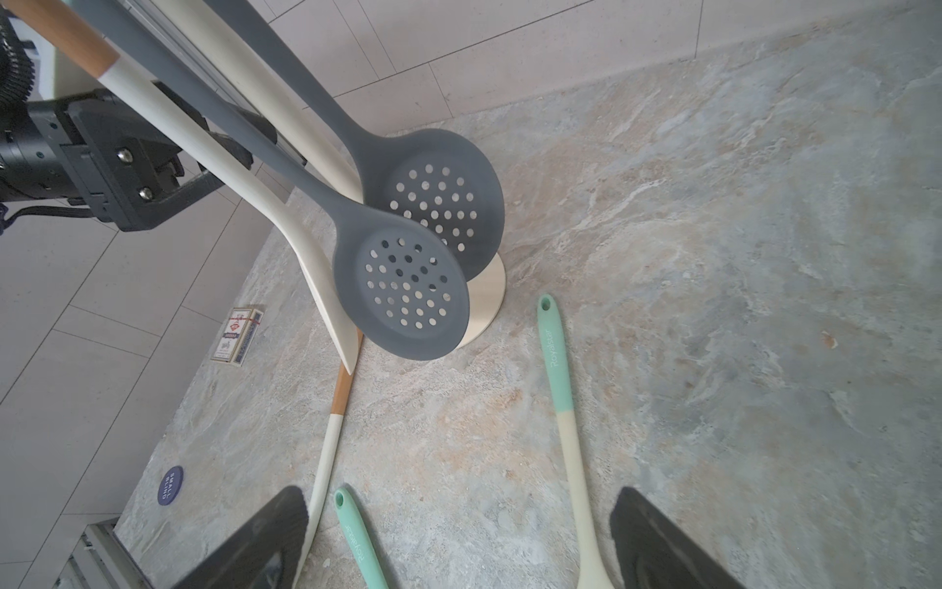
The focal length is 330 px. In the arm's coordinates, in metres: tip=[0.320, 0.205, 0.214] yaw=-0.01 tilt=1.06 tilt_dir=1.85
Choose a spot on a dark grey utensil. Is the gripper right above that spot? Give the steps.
Dark grey utensil: at (427, 174)
Going straight down, the gripper lands at: (577, 514)
Error right in the picture ≈ -0.043 m
Error up in the picture ≈ 0.191 m
Picture right, in the arm's axes = (cos(yaw), sin(yaw)) = (cos(-0.01), sin(-0.01)) = (1.000, -0.010)
Picture up, in the arm's axes = (-sin(yaw), cos(yaw)) = (0.010, 1.000)
Move = error right × picture right + error up × picture up = -0.043 × (1.000, -0.010) + 0.191 × (0.010, 1.000) = (-0.041, 0.191) m
New position = tip + move = (0.320, 0.205) + (-0.041, 0.191) = (0.279, 0.396) m
Length of the move = √((-0.041)² + 0.191²) = 0.195 m
Lined up (within 0.02 m)? 0.195 ≥ 0.02, so no
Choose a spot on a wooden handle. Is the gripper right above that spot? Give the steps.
Wooden handle: at (86, 54)
Going straight down, the gripper lands at: (577, 514)
Error right in the picture ≈ -0.121 m
Error up in the picture ≈ 0.150 m
Picture right, in the arm's axes = (cos(yaw), sin(yaw)) = (cos(-0.01), sin(-0.01)) = (1.000, -0.010)
Picture up, in the arm's axes = (-sin(yaw), cos(yaw)) = (0.010, 1.000)
Move = error right × picture right + error up × picture up = -0.121 × (1.000, -0.010) + 0.150 × (0.010, 1.000) = (-0.119, 0.151) m
New position = tip + move = (0.320, 0.205) + (-0.119, 0.151) = (0.201, 0.356) m
Length of the move = √((-0.119)² + 0.151²) = 0.192 m
Lined up (within 0.02 m)? 0.192 ≥ 0.02, so no
